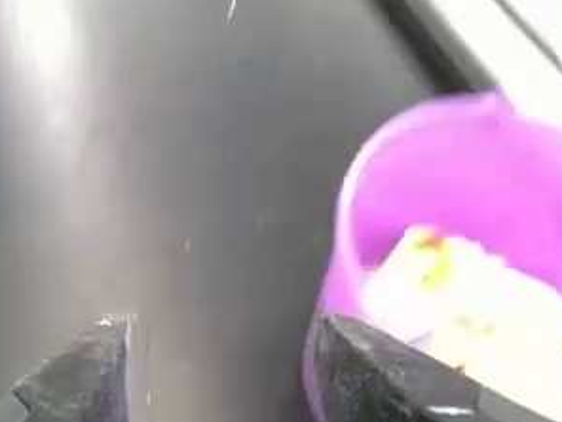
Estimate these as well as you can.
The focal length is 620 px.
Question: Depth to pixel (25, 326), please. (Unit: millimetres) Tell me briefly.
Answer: The depth of pixel (25, 326) is 286 millimetres.

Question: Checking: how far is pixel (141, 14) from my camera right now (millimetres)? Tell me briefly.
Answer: Pixel (141, 14) is at a depth of 445 millimetres.

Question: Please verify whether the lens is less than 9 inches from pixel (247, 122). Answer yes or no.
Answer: No

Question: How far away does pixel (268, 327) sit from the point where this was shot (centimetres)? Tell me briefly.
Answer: The camera is separated from pixel (268, 327) by 31.9 centimetres.

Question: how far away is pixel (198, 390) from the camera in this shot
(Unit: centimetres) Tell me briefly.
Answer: Pixel (198, 390) sits 29.0 centimetres from the camera.

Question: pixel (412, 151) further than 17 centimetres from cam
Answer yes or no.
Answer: Yes

